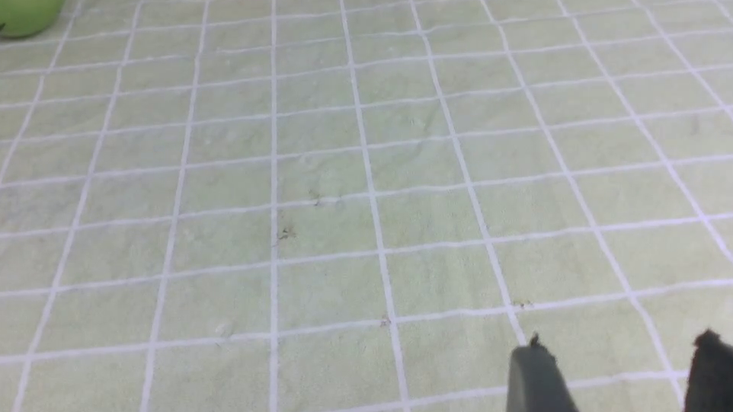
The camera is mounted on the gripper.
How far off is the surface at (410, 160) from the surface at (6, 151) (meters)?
0.224 m
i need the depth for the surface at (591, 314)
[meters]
0.273 m
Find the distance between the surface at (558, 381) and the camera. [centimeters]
10.1 cm
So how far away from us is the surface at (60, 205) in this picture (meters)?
0.342 m
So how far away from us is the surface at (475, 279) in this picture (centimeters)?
29.0 cm
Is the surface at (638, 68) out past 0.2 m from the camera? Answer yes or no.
Yes
